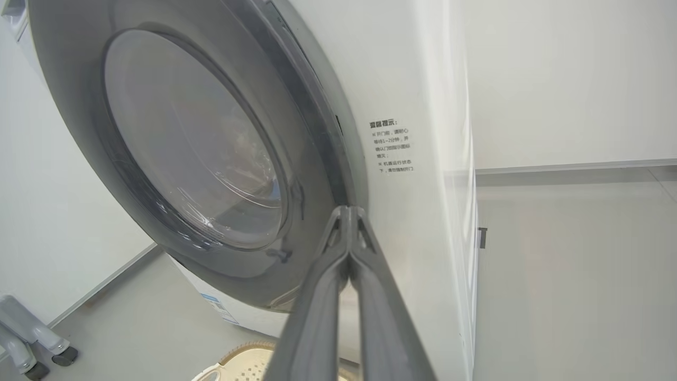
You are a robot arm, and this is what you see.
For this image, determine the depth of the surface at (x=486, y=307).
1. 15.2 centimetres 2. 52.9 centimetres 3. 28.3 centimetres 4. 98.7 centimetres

2

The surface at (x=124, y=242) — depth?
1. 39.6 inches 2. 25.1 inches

1

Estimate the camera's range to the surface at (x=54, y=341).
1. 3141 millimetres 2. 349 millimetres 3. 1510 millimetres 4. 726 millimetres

4

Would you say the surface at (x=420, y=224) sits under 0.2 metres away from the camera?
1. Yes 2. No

2

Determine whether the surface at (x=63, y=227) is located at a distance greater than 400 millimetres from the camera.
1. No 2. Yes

2

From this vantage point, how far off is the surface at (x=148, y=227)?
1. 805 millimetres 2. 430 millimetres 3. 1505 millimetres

2

